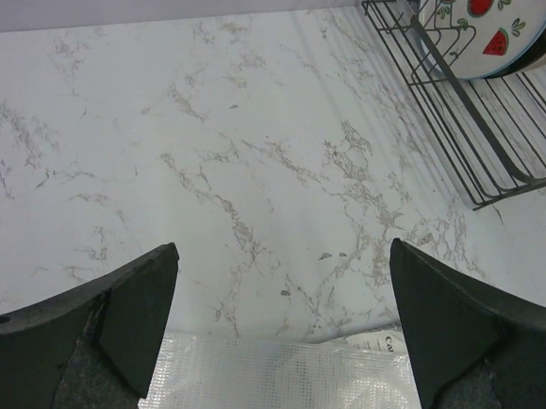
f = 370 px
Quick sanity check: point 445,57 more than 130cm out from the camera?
no
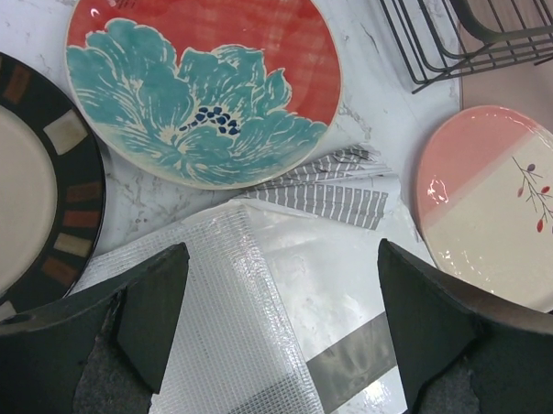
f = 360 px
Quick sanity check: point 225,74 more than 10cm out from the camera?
yes
